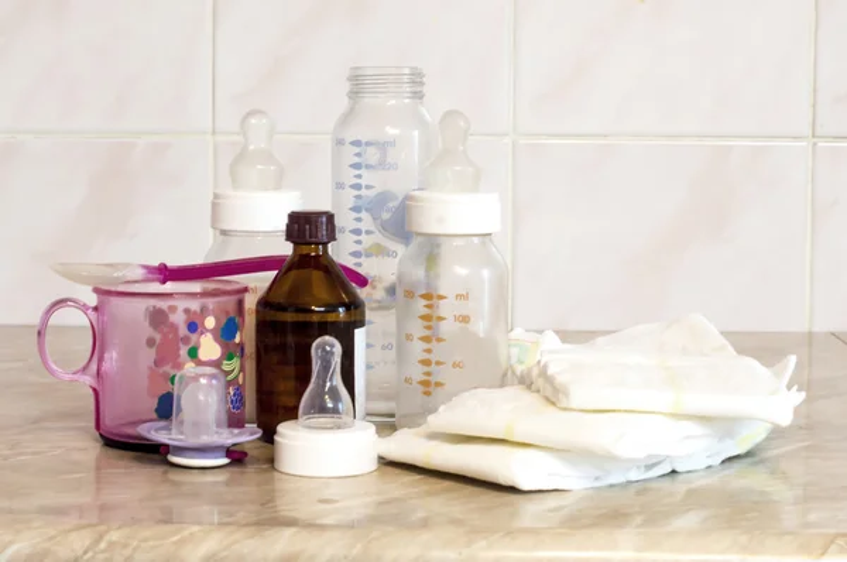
Query: will need to grip the brown glass medicine bottle near <307, 321>, how wide is it
Answer in a sentence.
Result: The true width of the brown glass medicine bottle near <307, 321> is 5.0 centimeters.
Query: Quick check: width of the pink plastic cup near <154, 350>? Answer in a sentence.
Result: To grasp the pink plastic cup near <154, 350>, the gripper must open about 7.8 centimeters.
Query: What does the pink spoon near <178, 270> measure lengthwise? Answer in a sentence.
Result: The object referred to as the pink spoon near <178, 270> is roughly 14.3 centimeters long.
Query: Give me the longest visible dimension of the brown glass medicine bottle near <307, 321>. Answer in a sentence.
Result: Physically, the brown glass medicine bottle near <307, 321> is about 10.9 centimeters in length.
Query: For this image, determine the depth of the pink spoon near <178, 270>. Answer in a sentence.
Result: The photo places the pink spoon near <178, 270> at a depth of 93.5 centimeters.
